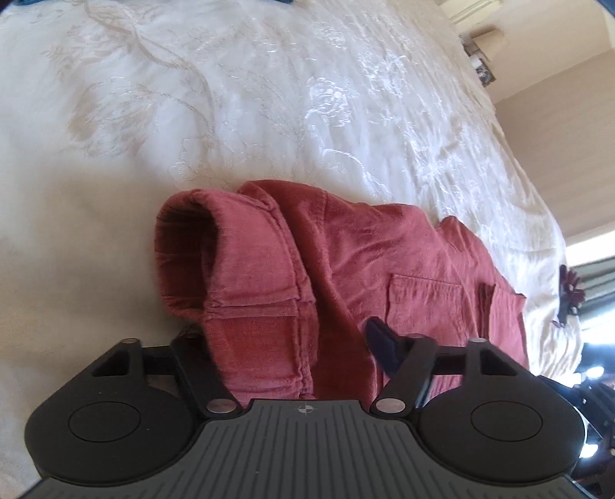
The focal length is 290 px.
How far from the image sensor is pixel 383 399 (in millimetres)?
65

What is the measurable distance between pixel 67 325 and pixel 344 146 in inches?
8.76

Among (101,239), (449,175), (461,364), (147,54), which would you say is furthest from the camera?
(449,175)

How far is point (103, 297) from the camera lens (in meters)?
0.100

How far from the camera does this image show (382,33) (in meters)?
0.411

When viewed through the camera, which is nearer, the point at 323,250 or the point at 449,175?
the point at 323,250

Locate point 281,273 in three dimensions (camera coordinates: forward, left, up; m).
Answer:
(0.101, 0.009, -0.005)

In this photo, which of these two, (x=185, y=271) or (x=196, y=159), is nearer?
(x=185, y=271)

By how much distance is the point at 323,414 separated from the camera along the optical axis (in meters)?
0.060

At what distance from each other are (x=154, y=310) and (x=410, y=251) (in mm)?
152

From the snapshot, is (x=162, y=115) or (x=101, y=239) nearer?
(x=101, y=239)

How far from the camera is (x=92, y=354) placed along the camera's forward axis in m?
0.091

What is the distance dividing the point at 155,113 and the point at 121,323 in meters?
0.114

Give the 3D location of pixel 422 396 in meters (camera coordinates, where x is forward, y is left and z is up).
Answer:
(0.067, -0.032, -0.038)

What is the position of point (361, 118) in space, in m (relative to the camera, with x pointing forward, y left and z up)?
(0.249, -0.053, 0.135)

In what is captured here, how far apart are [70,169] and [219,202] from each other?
0.087 meters

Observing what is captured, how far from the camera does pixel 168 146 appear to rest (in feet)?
0.434

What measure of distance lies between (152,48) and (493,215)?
56.8 centimetres

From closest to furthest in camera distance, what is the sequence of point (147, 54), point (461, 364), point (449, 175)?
point (461, 364)
point (147, 54)
point (449, 175)

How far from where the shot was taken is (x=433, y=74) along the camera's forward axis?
54.0 cm

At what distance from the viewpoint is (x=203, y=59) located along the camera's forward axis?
0.512 feet

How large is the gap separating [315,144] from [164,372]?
0.581 ft

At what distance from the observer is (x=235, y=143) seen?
0.159m
